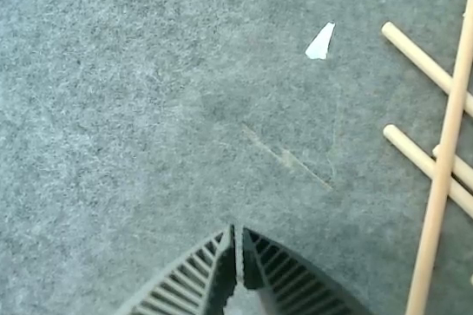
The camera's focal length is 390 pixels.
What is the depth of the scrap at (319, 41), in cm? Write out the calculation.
True size ~ 1.3 cm
Edges: (314, 59), (323, 27)
Size in the image = sqrt((323 - 314)**2 + (59 - 27)**2) = 33 px
Distance = focal length * true size / size in the image = 390 * 1.3 / 33 = 15.4 cm
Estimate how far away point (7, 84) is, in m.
0.166
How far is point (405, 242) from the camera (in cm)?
14.0
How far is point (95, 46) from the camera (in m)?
0.163
